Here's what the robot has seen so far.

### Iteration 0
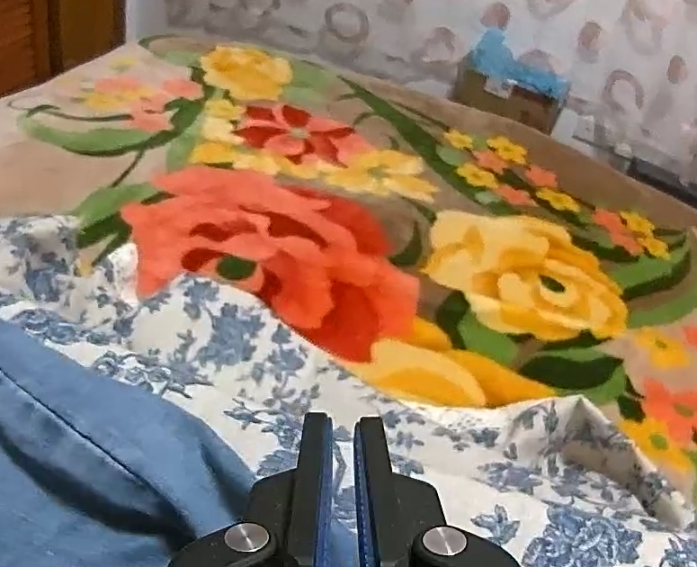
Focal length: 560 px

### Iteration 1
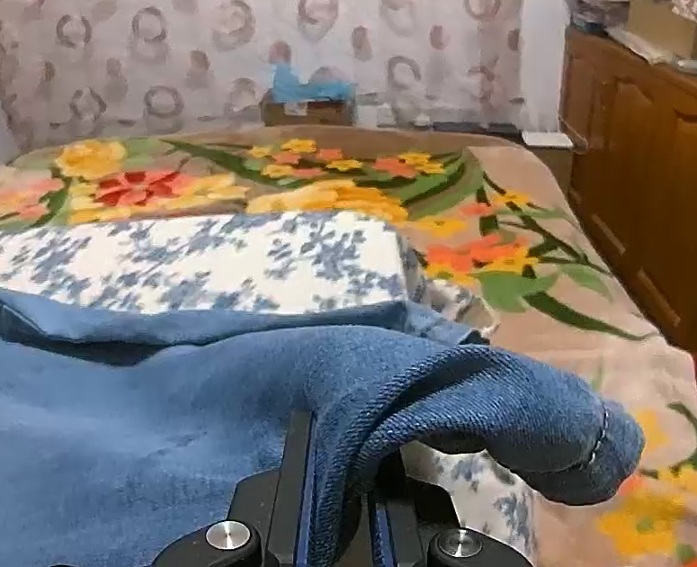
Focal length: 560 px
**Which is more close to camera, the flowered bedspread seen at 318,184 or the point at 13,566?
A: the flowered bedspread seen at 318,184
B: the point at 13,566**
B

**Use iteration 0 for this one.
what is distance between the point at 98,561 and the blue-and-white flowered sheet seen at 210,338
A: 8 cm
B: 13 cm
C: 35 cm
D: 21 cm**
C

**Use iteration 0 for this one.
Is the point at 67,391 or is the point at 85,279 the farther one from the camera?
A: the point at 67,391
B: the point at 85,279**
B

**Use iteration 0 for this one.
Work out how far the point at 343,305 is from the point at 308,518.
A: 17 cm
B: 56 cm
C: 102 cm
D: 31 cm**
B

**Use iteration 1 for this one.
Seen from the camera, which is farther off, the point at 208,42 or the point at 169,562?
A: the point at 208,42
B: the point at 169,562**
A

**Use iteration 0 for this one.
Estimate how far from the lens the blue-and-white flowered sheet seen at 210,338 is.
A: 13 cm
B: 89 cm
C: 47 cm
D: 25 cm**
C

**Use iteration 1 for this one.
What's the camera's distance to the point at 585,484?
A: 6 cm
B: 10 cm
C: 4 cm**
B

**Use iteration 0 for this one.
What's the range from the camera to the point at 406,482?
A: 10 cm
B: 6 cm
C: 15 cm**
A

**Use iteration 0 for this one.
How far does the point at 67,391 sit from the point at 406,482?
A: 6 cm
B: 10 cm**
B

